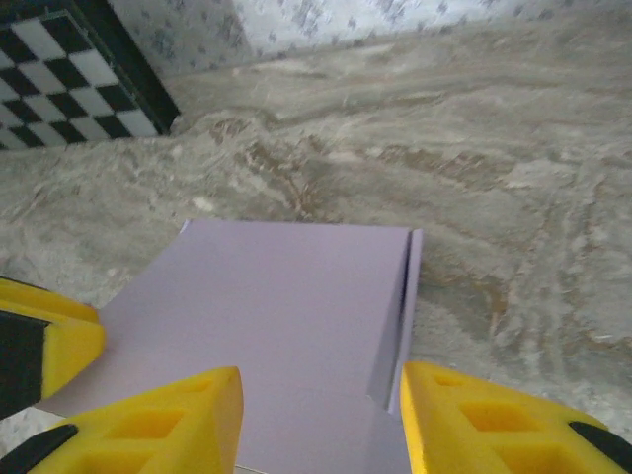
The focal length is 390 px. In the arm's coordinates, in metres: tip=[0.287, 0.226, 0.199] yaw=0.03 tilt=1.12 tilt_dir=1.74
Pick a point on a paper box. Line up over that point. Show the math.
Paper box: at (301, 305)
Going straight down, the gripper lands at: (405, 469)
Gap right in the picture ≈ -0.043 m
Gap up in the picture ≈ 0.084 m
Picture right, in the arm's axes = (cos(yaw), sin(yaw)) = (cos(0.03), sin(0.03)) = (1.000, 0.030)
Picture up, in the arm's axes = (-sin(yaw), cos(yaw)) = (-0.030, 1.000)
Move = gap right × picture right + gap up × picture up = -0.043 × (1.000, 0.030) + 0.084 × (-0.030, 1.000) = (-0.046, 0.083) m
Target = tip + move = (0.287, 0.226) + (-0.046, 0.083) = (0.241, 0.309) m
Length of the move = √((-0.046)² + 0.083²) = 0.095 m
Lined up already (within 0.02 m)? 0.095 ≥ 0.02, so no
